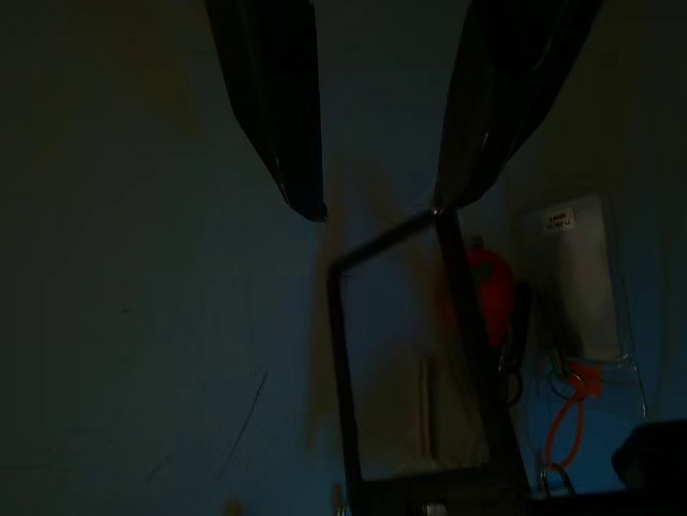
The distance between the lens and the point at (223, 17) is 6.5 cm.
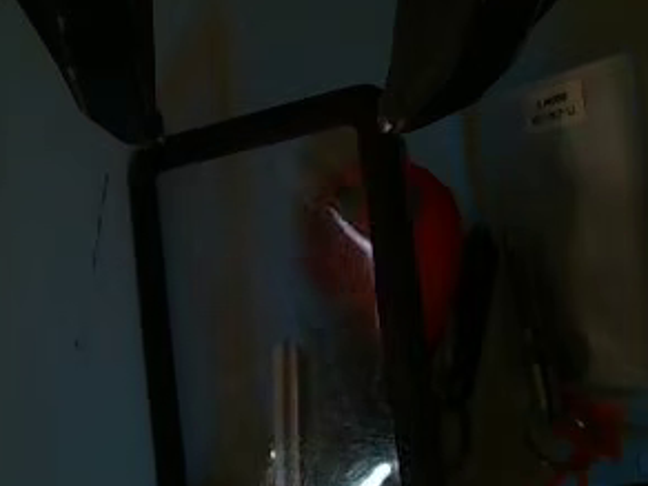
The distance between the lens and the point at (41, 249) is 18.9 cm.
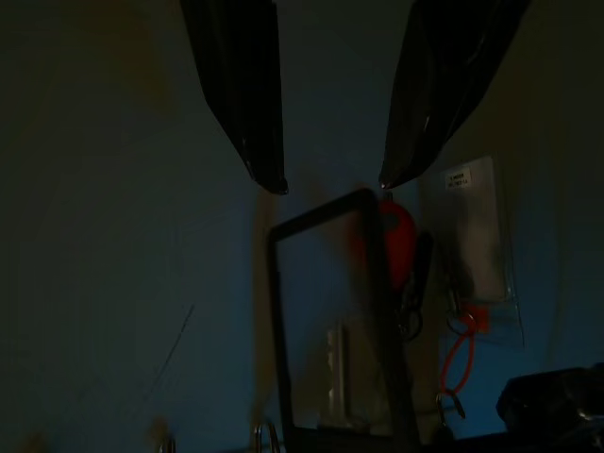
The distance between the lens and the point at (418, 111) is 8.0 cm.
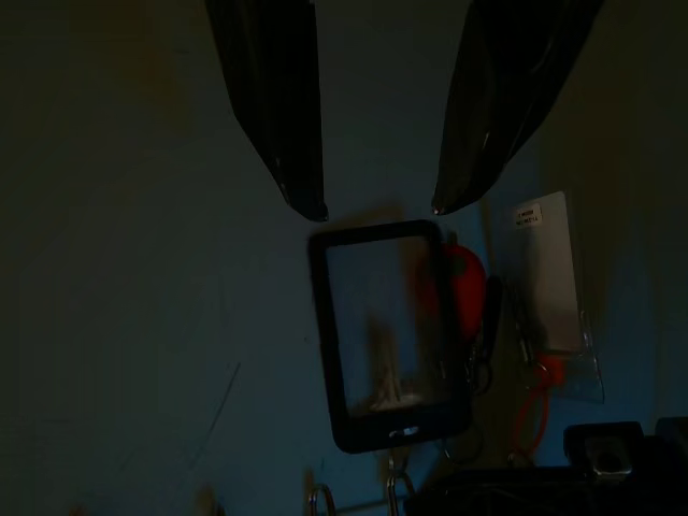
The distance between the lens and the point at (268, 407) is 18.9 cm.
